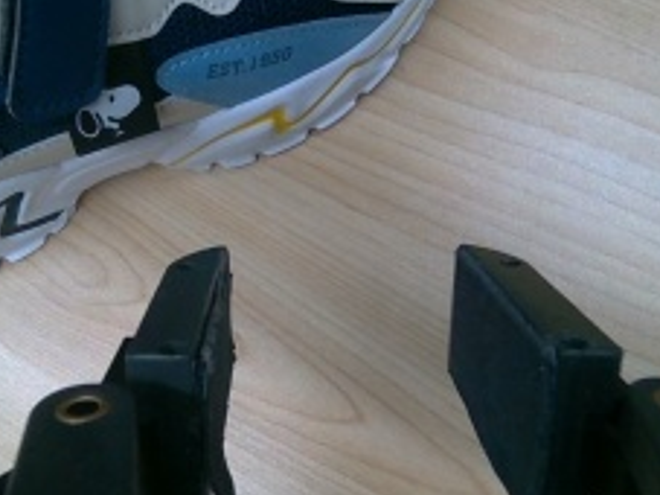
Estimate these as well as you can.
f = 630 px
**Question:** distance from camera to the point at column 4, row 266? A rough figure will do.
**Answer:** around 20 centimetres

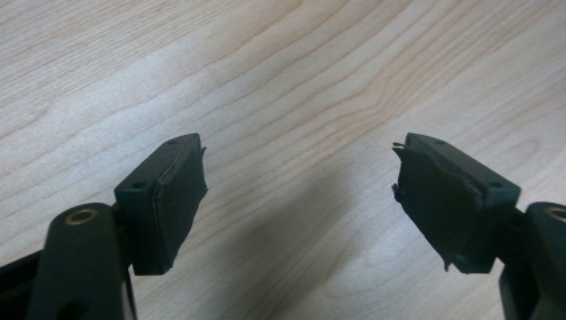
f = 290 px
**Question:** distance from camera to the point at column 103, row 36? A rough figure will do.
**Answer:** around 13 centimetres

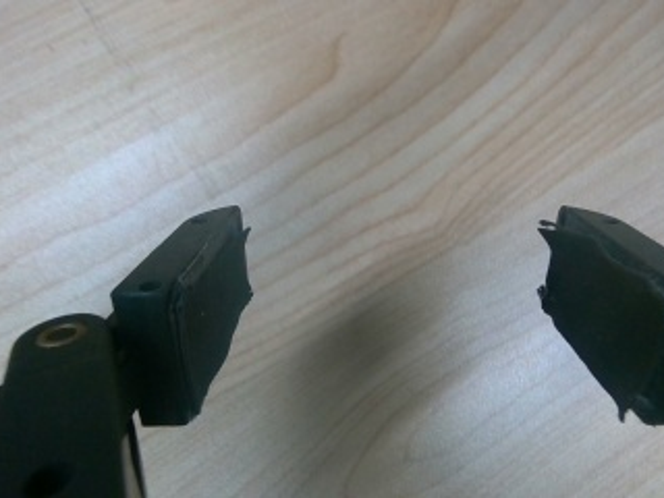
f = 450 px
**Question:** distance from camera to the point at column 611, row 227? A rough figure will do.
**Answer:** around 9 centimetres

